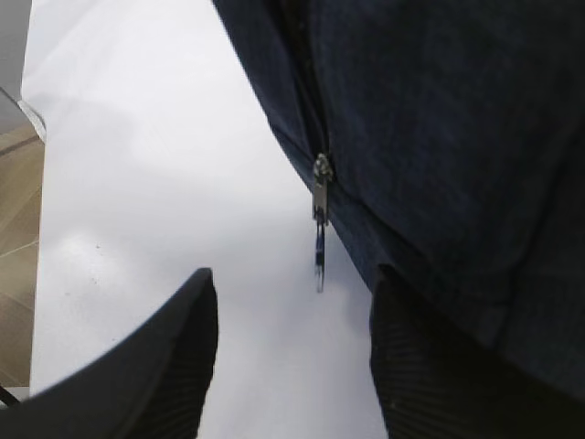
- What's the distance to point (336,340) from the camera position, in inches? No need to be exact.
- 8 inches or so.
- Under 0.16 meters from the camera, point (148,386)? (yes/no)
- yes
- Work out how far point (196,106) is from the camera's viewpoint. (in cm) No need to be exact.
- Point (196,106) sits about 30 centimeters away.
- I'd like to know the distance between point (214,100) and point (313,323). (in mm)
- approx 173 millimeters
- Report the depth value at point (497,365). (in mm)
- 75 millimeters.
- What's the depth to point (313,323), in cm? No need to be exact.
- It's 20 centimeters away.
